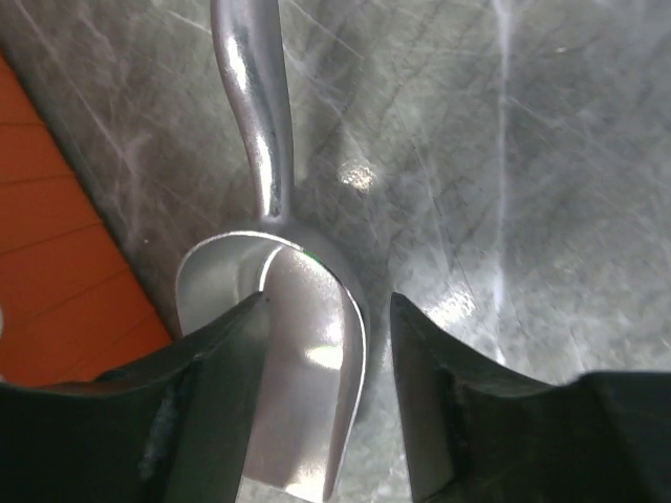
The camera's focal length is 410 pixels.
Find the distance between the point at (435, 343) and the camera. A rough figure will do. Use a full sentence.
Answer: The estimated depth of the point at (435, 343) from the camera is 9 cm.
farther from camera: the point at (435, 261) or the point at (620, 187)? Use a full sentence.
Answer: Of the point at (435, 261) and the point at (620, 187), the more remote from the camera is the point at (435, 261).
what depth is the point at (633, 270) at
A rough figure will do. Use a full sentence.
Answer: The camera sees the point at (633, 270) at a depth of 15 cm.
Any idea how far the point at (435, 261) is from the point at (603, 235)? A rough figure will do. Use a full sentence.
Answer: Measured in 3D, the distance from the point at (435, 261) to the point at (603, 235) is 6 cm.
